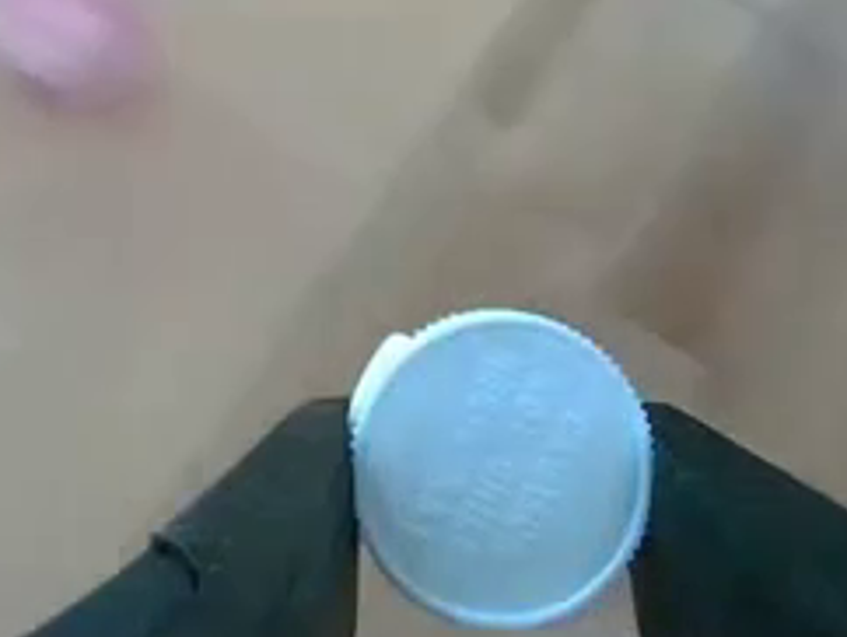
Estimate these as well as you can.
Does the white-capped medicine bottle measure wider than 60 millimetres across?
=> nope
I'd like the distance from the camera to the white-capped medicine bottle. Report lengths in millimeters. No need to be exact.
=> 91
